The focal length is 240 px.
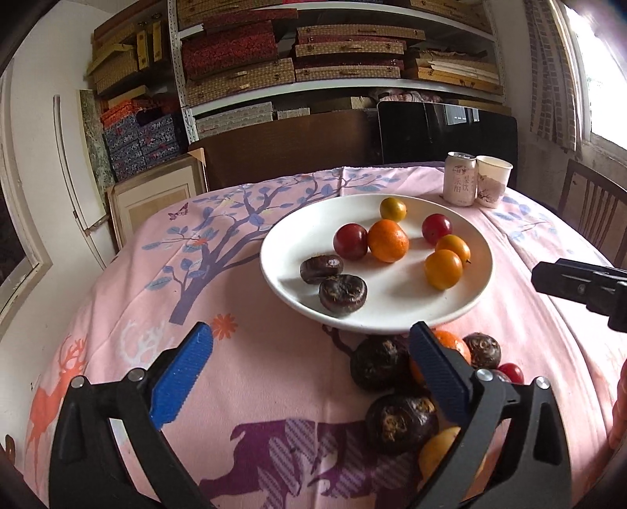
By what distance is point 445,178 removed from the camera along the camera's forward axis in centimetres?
36.8

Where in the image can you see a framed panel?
(157, 200)

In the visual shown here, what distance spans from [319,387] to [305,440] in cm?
4.2

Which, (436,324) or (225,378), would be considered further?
(225,378)

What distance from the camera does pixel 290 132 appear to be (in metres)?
1.03

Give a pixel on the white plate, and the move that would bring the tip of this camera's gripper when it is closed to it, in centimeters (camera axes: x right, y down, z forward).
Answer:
(286,251), offset (-2.7, -4.3, 15.1)

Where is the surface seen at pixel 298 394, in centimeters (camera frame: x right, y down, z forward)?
(-0.9, 10.0, 15.6)

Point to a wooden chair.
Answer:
[592,204]

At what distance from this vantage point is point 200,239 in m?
0.38

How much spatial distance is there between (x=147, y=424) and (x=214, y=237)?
36.5cm

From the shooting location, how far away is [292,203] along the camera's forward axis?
44.9cm

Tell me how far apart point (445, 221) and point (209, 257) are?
0.32m

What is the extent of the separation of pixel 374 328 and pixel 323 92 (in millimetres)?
1260

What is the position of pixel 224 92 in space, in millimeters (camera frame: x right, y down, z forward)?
(-402, -779, 889)

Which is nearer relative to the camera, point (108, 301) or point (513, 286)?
point (513, 286)

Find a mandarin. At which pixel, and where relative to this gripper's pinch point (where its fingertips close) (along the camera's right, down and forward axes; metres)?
(388, 240), offset (0.080, -0.052, 0.104)

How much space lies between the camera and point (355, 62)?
90.9 cm

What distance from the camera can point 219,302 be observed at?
0.25m

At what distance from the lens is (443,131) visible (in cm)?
95.6

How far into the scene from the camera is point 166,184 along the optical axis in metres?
1.02
